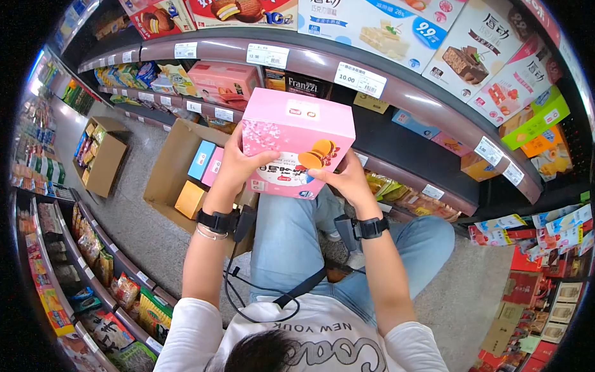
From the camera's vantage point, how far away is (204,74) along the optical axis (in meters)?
0.440

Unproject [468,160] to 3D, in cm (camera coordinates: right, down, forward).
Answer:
(58.0, -8.8, 48.0)

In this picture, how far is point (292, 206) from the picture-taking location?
1.534ft

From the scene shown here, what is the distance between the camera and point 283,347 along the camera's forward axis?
20.6 cm

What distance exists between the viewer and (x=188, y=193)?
2.284 ft

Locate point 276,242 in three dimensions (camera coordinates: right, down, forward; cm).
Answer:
(-5.2, 13.4, 45.9)

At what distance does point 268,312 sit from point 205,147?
67.5 centimetres

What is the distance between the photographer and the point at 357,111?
57.9cm

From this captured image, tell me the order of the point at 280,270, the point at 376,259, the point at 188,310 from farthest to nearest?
1. the point at 280,270
2. the point at 376,259
3. the point at 188,310

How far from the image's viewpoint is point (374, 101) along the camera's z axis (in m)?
0.546

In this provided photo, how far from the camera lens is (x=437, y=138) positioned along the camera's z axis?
20.95 inches

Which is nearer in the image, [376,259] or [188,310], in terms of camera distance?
[188,310]

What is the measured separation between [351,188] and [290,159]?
11.6 centimetres

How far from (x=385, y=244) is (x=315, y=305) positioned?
8.18 inches

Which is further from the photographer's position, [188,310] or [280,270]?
[280,270]

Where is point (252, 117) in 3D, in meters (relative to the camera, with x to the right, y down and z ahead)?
(-0.059, -0.088, 0.241)

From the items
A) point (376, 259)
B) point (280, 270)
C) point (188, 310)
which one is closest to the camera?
point (188, 310)

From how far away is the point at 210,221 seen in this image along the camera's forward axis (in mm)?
304

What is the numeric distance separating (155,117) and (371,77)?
130.1cm

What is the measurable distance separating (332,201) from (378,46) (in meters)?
0.543

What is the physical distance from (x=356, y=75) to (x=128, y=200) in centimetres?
134.6

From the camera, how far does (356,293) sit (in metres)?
0.468
